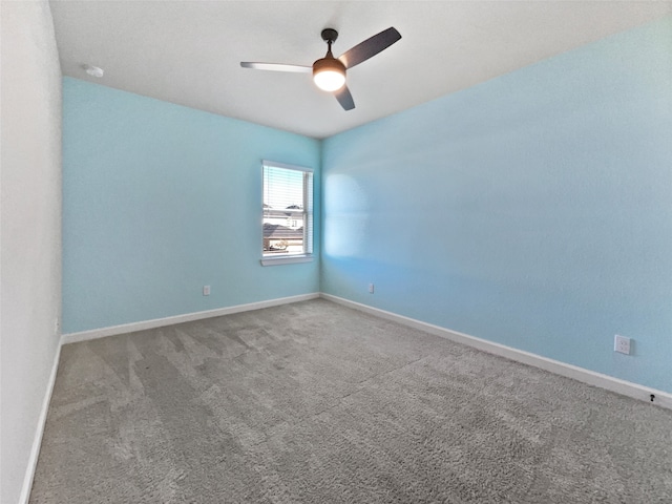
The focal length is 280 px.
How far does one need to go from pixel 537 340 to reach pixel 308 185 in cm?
365

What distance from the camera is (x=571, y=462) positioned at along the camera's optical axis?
1.44 metres

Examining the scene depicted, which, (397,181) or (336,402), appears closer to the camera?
(336,402)

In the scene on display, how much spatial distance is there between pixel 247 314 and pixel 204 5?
3.17 meters

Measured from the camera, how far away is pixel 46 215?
70.6 inches

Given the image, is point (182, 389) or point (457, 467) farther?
point (182, 389)

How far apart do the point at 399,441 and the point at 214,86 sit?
11.3ft

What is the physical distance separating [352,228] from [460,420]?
2.89m

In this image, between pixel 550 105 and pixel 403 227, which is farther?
pixel 403 227

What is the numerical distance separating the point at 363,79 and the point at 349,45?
0.53 metres

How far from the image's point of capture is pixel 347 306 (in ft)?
14.1

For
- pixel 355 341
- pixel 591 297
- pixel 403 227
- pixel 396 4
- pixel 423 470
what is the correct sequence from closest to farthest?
pixel 423 470 < pixel 396 4 < pixel 591 297 < pixel 355 341 < pixel 403 227

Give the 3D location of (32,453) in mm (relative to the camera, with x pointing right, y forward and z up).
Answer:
(-1430, 1328, -946)

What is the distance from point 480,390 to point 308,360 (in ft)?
4.55

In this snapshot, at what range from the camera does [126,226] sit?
3.07 m

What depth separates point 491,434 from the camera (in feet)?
5.34

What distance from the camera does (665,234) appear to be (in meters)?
1.91

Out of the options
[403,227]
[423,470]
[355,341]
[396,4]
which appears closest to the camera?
[423,470]

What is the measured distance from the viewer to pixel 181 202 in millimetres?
3404

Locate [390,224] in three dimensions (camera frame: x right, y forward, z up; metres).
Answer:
(0.71, 3.69, 0.36)

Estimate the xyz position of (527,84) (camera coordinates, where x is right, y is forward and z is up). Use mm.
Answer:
(1684, 2480, 1471)

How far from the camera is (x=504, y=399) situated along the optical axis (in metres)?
1.97

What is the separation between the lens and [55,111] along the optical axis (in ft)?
7.09
